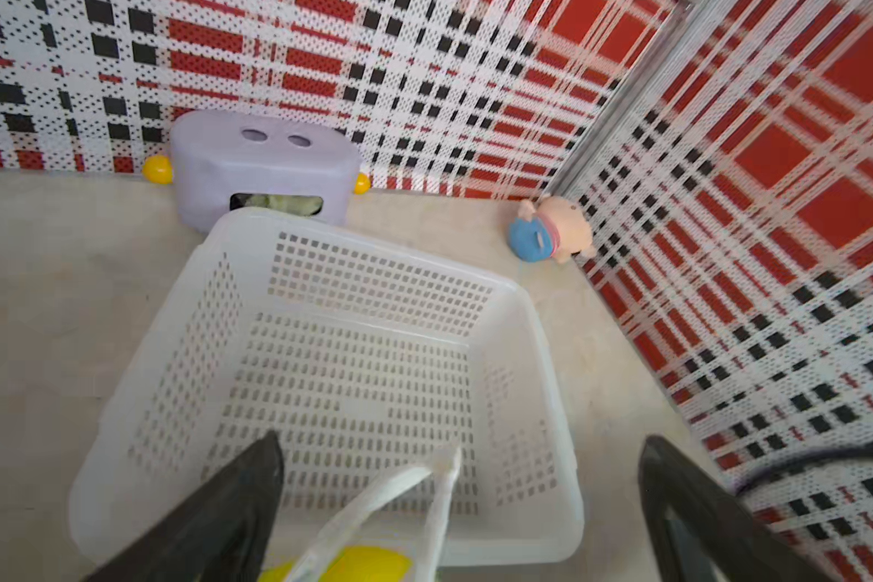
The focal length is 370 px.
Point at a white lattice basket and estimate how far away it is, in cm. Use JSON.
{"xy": [320, 333], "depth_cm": 43.2}
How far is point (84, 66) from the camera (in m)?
0.388
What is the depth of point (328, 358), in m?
0.418
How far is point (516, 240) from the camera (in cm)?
67.2
